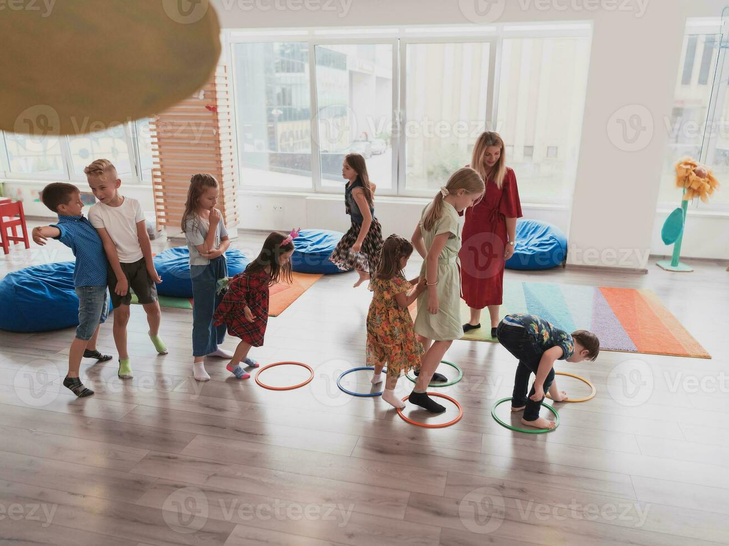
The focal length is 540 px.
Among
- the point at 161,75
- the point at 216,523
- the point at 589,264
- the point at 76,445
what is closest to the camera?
the point at 161,75

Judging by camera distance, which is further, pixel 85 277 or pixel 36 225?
pixel 36 225

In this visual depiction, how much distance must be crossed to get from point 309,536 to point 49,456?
1.44 m

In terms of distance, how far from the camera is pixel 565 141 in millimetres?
6460

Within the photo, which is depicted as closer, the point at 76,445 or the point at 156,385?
the point at 76,445

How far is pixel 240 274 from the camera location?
127 inches

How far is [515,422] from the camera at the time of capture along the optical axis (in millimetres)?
2945

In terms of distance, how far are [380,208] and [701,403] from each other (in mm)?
4406

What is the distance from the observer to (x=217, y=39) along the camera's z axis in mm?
381

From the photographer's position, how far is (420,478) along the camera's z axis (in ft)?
8.23

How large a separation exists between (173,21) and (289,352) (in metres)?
3.55

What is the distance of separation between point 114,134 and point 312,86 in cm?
703

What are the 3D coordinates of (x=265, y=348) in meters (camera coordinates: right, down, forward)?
(-0.72, 0.55, 3.89)

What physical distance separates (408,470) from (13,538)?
1672 millimetres

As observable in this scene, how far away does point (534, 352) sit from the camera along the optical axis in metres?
2.75

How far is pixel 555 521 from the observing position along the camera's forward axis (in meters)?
2.24

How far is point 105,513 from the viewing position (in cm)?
230

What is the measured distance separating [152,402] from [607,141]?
4.90 meters

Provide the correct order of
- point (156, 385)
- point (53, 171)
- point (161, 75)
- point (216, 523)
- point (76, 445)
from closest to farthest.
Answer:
point (161, 75)
point (216, 523)
point (76, 445)
point (156, 385)
point (53, 171)

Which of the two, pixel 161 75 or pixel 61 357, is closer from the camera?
pixel 161 75

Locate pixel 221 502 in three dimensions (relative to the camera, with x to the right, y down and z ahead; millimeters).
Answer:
(-628, 1008, 2359)

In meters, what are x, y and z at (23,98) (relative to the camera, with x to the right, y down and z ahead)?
(-0.22, -0.11, 0.35)

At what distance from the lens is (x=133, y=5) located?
1.20 feet
